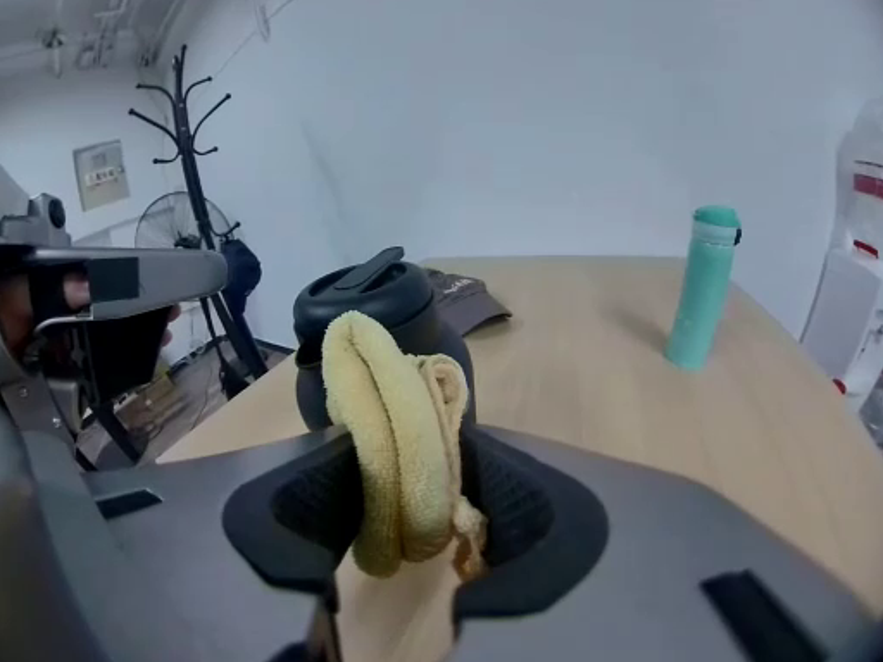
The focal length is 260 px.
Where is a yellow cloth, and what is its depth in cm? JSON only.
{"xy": [400, 405], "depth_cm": 8.9}
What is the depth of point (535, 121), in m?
0.721
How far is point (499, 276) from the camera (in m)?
0.759
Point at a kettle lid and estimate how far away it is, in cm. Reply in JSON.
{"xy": [388, 290], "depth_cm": 14.4}
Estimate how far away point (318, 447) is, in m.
0.078
